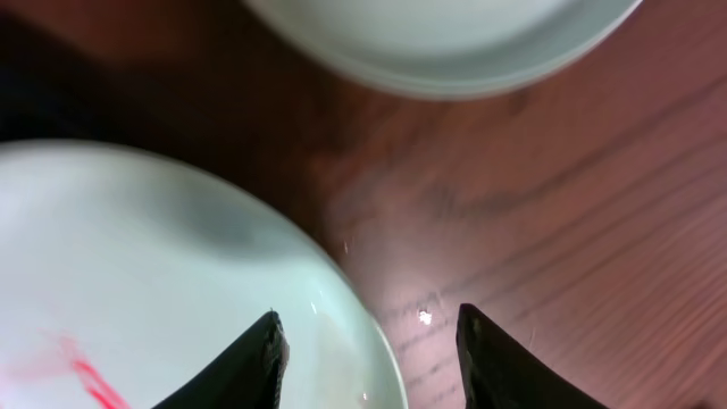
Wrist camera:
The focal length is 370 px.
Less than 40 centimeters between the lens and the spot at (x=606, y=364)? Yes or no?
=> yes
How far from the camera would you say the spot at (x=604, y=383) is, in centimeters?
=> Approximately 19.2 centimeters.
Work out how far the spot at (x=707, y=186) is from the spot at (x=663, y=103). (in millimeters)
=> Approximately 50 millimeters.
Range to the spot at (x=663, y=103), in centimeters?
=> Estimated at 16.6 centimeters.
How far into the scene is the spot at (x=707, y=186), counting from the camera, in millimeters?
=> Somewhere near 178 millimeters.
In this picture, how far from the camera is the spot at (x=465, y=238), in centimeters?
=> The camera is 16.5 centimeters from the spot at (x=465, y=238).
